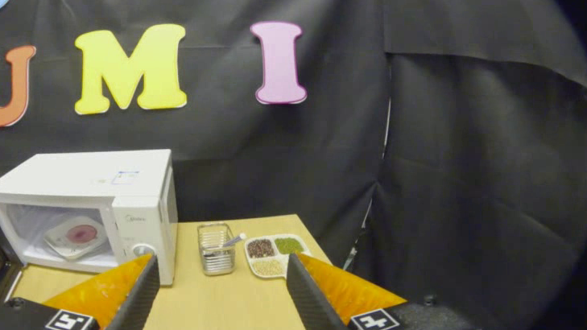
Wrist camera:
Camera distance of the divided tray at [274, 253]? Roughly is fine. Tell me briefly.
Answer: Roughly 0.61 m from the viewpoint.
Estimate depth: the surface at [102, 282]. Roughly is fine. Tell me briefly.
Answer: It's 0.08 m away.
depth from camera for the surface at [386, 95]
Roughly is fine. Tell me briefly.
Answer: Its depth is about 0.95 m.
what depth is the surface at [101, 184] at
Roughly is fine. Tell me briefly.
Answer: I'd estimate 0.38 m.
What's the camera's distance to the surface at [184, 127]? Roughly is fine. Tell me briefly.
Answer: Looks like 0.73 m.
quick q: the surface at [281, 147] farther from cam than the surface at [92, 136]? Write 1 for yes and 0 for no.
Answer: 1
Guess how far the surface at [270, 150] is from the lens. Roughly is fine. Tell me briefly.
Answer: The depth is 0.86 m.
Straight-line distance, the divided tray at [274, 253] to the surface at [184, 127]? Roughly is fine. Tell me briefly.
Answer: That's roughly 0.50 m.
